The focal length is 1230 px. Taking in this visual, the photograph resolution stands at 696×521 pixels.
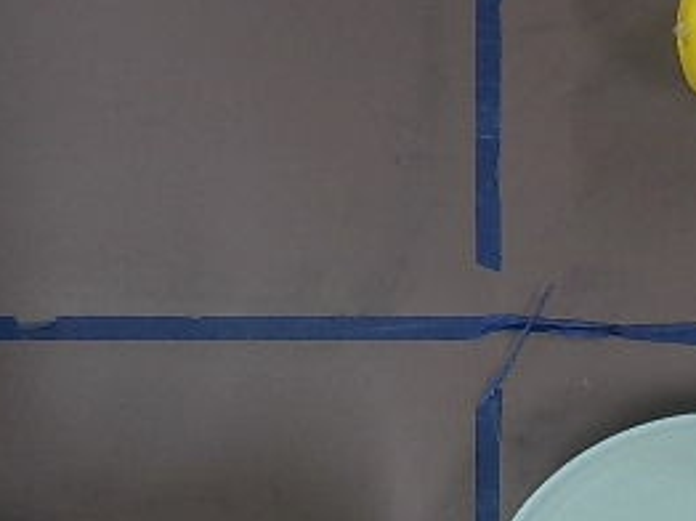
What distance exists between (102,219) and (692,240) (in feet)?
0.782

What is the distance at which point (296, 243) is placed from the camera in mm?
503

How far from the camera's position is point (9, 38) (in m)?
0.509

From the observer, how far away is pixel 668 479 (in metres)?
0.482

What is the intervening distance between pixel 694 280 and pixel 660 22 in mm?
105

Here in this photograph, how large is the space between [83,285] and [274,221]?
0.267 feet

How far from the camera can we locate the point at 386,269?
50.0 cm

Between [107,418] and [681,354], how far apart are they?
23.6 cm

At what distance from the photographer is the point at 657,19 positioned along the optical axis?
0.483 metres

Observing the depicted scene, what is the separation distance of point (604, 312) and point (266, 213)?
0.142 meters

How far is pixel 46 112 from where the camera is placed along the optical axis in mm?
510

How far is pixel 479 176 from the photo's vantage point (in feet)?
1.621

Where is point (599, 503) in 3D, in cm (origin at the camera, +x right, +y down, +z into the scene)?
(10.1, 9.8, 48.4)

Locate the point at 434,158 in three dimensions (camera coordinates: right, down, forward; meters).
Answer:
(0.035, -0.041, 0.496)

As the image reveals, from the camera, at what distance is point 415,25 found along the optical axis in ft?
1.618

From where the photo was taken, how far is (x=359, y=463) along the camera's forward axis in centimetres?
50.6

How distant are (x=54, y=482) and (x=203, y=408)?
0.225 ft

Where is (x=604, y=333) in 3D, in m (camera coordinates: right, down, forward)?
(0.104, 0.030, 0.493)
